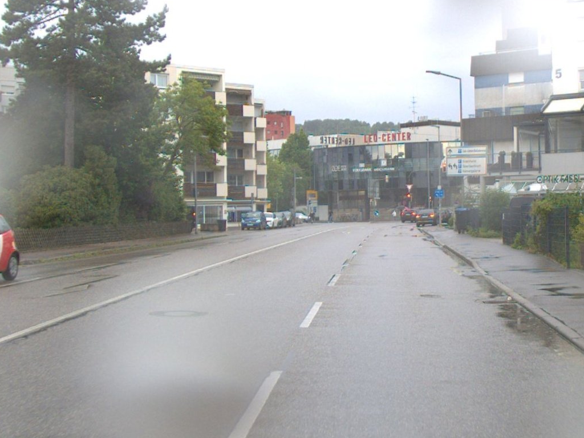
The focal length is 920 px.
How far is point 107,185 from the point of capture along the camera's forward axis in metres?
43.5

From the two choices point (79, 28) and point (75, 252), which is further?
point (79, 28)

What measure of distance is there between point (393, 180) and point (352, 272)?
1192 inches

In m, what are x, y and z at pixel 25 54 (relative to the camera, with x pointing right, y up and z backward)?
(-11.58, 6.87, -41.57)

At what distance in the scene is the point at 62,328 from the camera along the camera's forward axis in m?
11.4

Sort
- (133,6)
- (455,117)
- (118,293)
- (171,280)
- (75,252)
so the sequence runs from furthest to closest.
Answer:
(455,117) > (133,6) > (75,252) > (171,280) > (118,293)

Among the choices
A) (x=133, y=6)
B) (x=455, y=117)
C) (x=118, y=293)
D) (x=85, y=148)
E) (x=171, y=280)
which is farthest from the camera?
(x=455, y=117)

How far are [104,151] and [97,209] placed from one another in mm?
2670

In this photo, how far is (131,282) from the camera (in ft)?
60.0

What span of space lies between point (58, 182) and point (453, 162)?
2105 cm

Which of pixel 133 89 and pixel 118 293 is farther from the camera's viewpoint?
pixel 133 89

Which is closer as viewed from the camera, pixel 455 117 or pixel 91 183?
pixel 91 183

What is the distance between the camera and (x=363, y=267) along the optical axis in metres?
22.3

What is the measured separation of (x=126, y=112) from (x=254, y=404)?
37.2 metres

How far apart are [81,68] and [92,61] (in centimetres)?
198

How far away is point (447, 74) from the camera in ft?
163

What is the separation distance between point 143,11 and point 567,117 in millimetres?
24548

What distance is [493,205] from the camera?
4466 cm

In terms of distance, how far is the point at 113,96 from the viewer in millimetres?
44951

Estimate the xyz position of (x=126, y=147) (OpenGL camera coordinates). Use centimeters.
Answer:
(-869, 360, -4965)

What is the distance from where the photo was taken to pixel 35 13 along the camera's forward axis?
147ft

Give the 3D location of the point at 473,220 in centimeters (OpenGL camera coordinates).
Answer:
(940, -11, -4705)

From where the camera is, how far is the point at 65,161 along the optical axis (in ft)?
150
